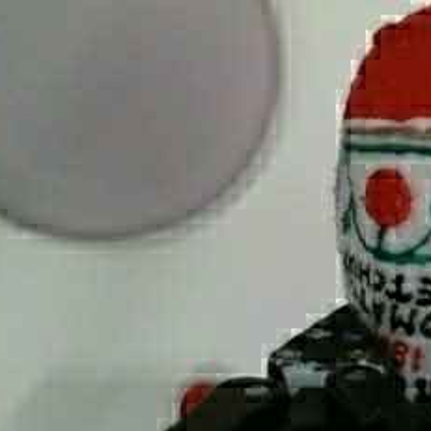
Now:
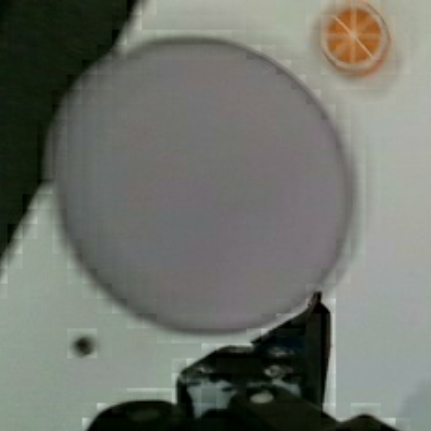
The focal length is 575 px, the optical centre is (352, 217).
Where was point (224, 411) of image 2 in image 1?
on the gripper
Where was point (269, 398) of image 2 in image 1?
on the gripper
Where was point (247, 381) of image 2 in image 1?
on the gripper
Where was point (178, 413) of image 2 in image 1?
on the gripper
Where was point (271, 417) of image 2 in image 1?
on the gripper
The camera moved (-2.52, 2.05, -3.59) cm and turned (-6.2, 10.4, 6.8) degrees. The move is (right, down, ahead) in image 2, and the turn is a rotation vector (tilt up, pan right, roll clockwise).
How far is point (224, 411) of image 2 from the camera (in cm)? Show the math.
In image 1: it moves with the camera, so can't triangulate
Estimated depth ≈ 10.2 cm
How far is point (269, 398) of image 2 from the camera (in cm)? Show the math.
In image 1: it moves with the camera, so can't triangulate
Estimated depth ≈ 10.0 cm
